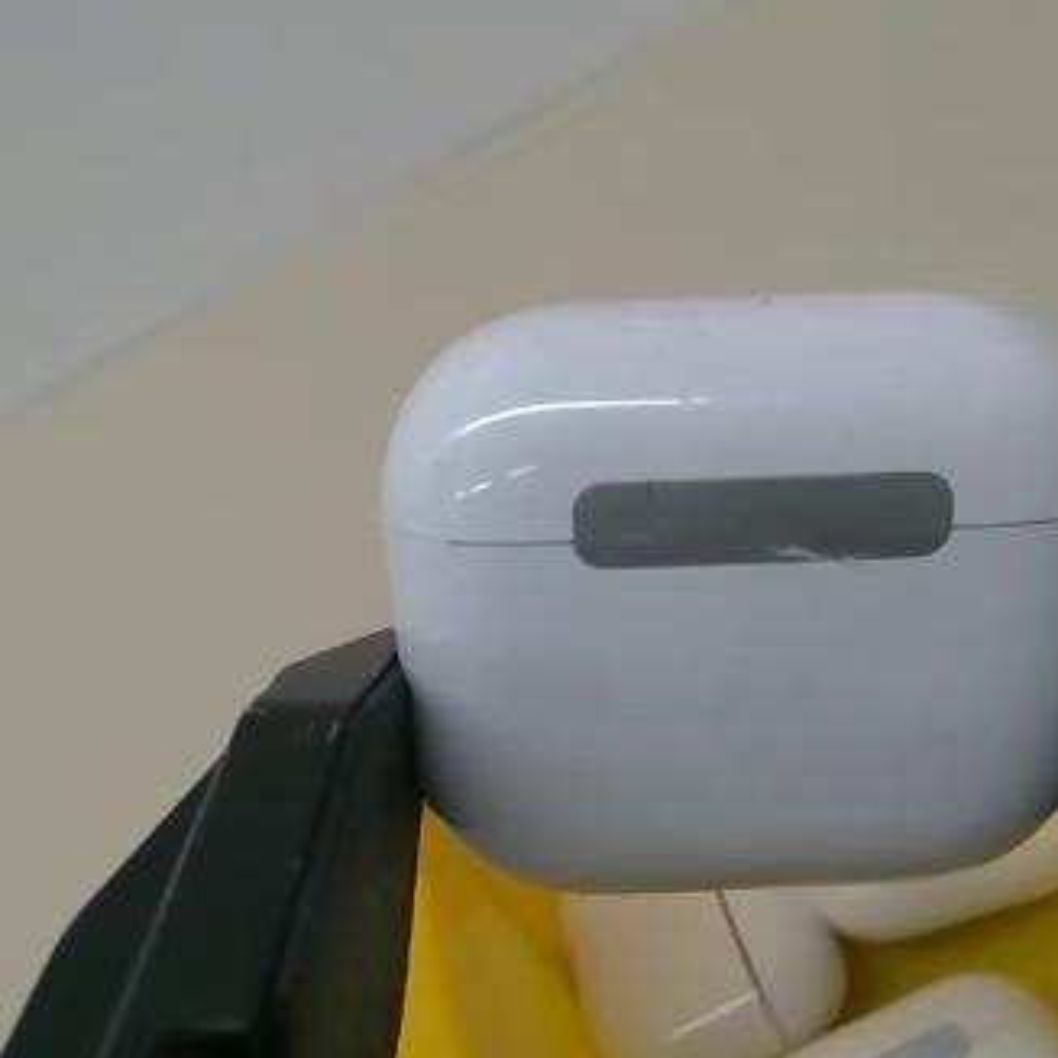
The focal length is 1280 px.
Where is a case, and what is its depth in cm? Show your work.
Position in the image: (745, 577)
Edges: (741, 297), (761, 886)
Size in pixels = sqrt((761 - 741)^2 + (886 - 297)^2) = 589 px
Physical size ≈ 4.1 cm
Distance = focal length * physical size / size in pixels = 1280 * 4.1 / 589 = 8.9 cm
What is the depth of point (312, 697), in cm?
8.3
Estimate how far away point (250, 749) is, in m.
0.076
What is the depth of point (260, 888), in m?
0.064
